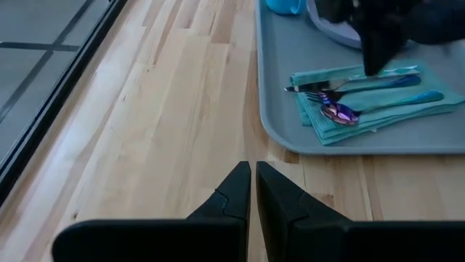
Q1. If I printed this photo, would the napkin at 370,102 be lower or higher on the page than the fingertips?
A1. higher

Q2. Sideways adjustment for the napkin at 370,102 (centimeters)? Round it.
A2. 20 centimeters right

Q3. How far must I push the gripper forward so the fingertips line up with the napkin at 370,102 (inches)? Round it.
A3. 10 inches

